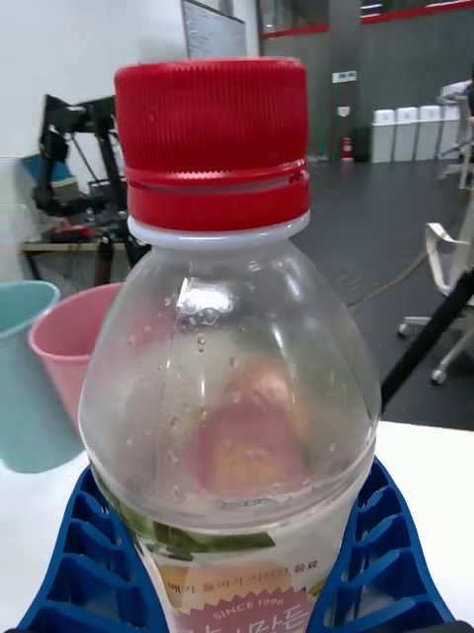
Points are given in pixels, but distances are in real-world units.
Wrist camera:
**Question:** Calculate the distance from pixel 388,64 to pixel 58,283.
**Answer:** Approx. 582.6 cm

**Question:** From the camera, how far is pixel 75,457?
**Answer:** Approx. 55.2 cm

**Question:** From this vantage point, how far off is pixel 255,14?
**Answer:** Approx. 556.7 cm

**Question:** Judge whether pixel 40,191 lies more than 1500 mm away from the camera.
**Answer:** No

